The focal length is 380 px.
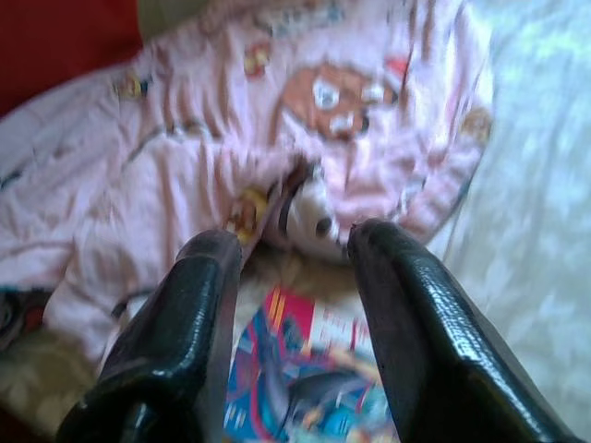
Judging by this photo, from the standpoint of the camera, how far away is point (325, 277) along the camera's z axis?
42.6 centimetres

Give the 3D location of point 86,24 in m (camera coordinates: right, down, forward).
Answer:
(-0.385, -0.365, 0.695)

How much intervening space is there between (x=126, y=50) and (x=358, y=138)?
1.863ft

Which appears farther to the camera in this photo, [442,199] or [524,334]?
[442,199]

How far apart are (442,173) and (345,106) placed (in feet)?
0.684

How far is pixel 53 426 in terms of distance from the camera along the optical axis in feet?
1.329

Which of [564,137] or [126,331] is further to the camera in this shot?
[564,137]

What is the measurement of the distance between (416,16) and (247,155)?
1.828ft

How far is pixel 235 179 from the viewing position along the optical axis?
435 millimetres

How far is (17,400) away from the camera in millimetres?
423

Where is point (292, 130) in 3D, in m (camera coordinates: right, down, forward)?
(-0.001, -0.135, 0.569)

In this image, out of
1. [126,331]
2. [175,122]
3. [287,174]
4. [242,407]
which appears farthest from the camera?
[175,122]

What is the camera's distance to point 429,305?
6.1 centimetres

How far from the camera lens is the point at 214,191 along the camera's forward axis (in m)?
0.437

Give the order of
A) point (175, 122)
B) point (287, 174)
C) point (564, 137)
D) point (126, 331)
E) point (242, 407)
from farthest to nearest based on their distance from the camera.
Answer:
point (175, 122), point (564, 137), point (287, 174), point (242, 407), point (126, 331)

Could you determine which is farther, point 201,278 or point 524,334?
point 524,334

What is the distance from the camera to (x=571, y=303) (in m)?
0.378

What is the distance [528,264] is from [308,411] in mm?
286

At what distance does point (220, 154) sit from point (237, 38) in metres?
0.453

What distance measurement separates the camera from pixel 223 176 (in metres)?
0.441

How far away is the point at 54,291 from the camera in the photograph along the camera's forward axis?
0.404 m

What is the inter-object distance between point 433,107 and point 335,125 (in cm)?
15.1

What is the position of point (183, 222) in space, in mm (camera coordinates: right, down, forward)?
(-125, 4, 426)
